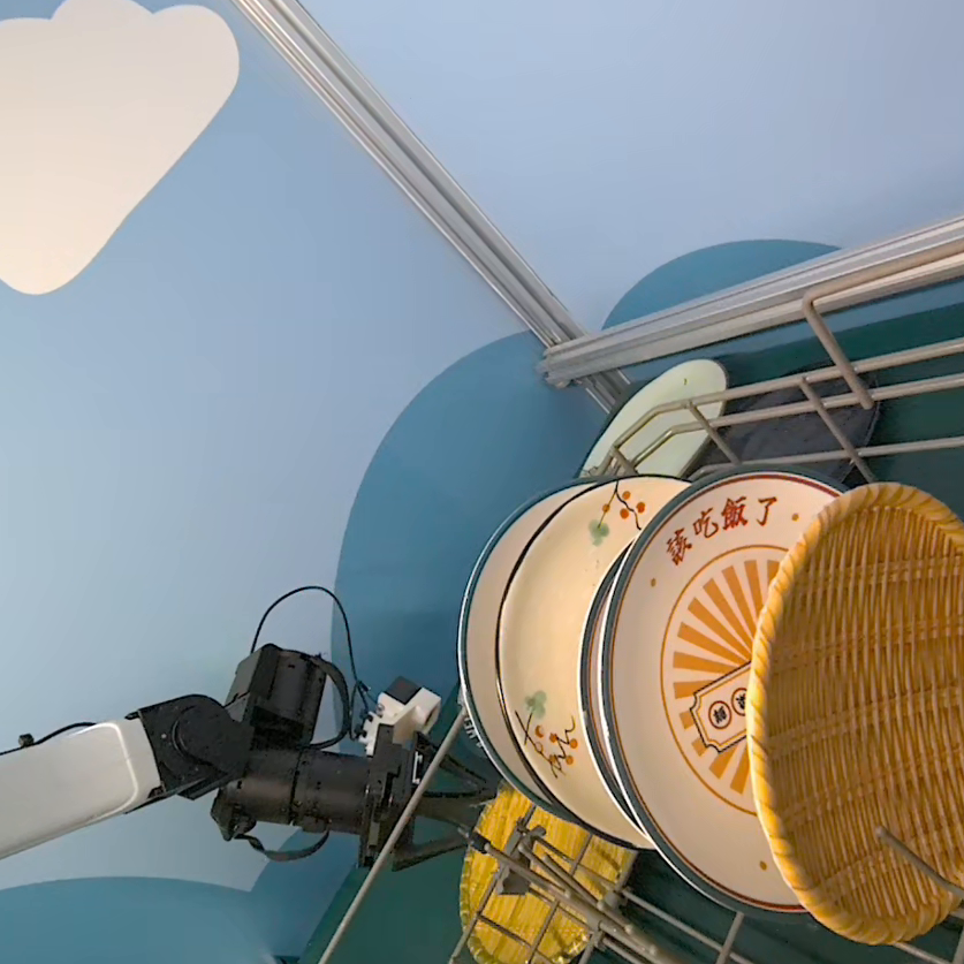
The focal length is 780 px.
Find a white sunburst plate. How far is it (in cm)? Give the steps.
Position in the image: (673, 649)
Edge pixels: (684, 875), (720, 478)
Size in pixels = √((720 - 684)² + (875 - 478)²) = 399 px
Actual size ≈ 17.1 cm
Depth = focal length × actual size / size in pixels = 780 × 17.1 / 399 = 33.4 cm
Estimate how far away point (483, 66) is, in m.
0.70
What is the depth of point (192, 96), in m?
0.73
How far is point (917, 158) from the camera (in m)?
0.55
